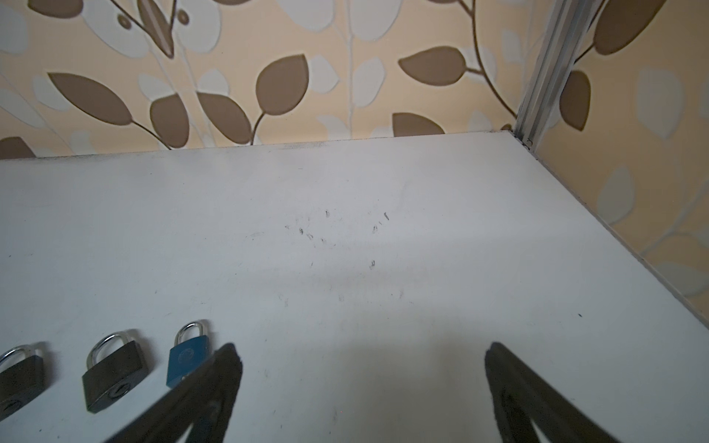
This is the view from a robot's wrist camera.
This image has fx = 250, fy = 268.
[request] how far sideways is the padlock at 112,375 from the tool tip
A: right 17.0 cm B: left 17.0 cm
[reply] B
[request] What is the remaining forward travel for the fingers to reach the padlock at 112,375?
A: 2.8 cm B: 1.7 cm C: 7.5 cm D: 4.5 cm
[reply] D
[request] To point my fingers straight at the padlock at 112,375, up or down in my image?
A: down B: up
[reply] A
